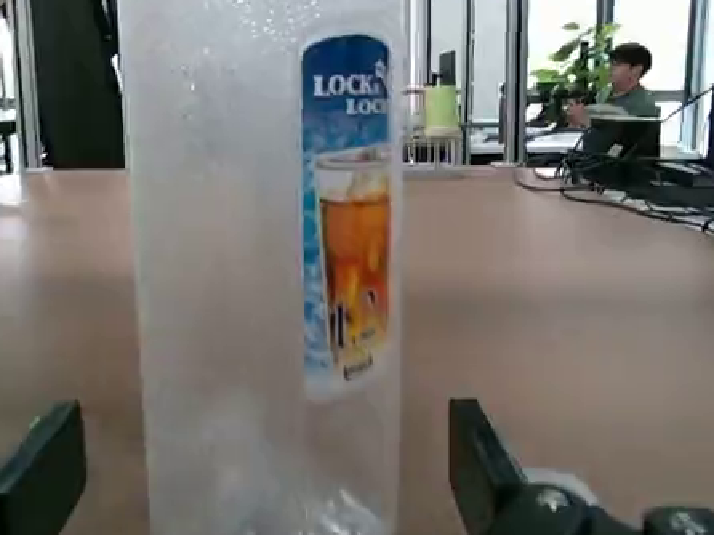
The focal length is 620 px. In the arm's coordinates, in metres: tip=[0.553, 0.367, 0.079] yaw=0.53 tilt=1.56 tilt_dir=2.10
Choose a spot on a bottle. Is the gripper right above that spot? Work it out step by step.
Bottle: at (266, 188)
Where the gripper would land: below the image
Offset right in the image ≈ -0.002 m
Offset up in the image ≈ 0.020 m
Image right, in the arm's axes = (cos(yaw), sin(yaw)) = (cos(0.53), sin(0.53)) = (0.863, 0.506)
Image up, in the arm's axes = (-sin(yaw), cos(yaw)) = (-0.506, 0.863)
Move = offset right * image right + offset up * image up = -0.002 * (0.863, 0.506) + 0.020 * (-0.506, 0.863) = (-0.012, 0.016) m
Goal = tip + move = (0.553, 0.367) + (-0.012, 0.016) = (0.541, 0.383) m
Length of the move = sqrt((-0.012)^2 + 0.016^2) = 0.02000 m
Lined up (within 0.02 m)? 0.02000 >= 0.02, so no
